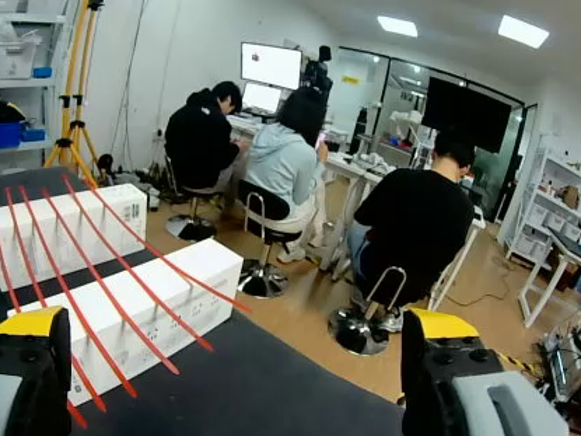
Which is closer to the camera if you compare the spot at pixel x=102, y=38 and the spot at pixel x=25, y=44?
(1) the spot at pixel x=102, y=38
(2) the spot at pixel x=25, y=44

2

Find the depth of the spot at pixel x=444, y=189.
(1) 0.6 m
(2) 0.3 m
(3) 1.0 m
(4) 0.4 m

3

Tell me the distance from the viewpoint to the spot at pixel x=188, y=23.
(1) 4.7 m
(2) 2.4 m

2

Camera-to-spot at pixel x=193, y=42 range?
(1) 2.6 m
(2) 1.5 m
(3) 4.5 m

1

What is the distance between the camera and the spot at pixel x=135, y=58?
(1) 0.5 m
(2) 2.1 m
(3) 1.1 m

2

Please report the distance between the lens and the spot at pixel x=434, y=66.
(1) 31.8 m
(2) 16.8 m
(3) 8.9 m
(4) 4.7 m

4

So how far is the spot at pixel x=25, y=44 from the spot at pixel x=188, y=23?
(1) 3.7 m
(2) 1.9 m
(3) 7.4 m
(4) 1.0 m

2

